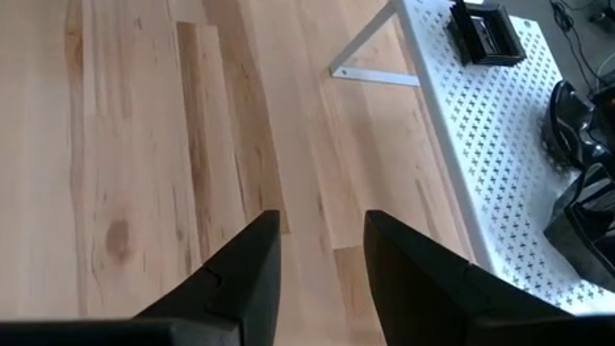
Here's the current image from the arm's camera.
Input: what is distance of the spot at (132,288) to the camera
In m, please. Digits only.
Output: 0.326
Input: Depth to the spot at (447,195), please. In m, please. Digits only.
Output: 0.535
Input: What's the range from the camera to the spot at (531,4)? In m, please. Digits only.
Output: 2.833
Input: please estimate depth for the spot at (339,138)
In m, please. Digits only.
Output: 0.481
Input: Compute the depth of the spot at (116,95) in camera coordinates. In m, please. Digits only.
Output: 0.370
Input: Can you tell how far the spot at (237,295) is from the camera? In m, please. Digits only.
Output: 0.064
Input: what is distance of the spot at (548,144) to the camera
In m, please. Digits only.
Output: 0.416
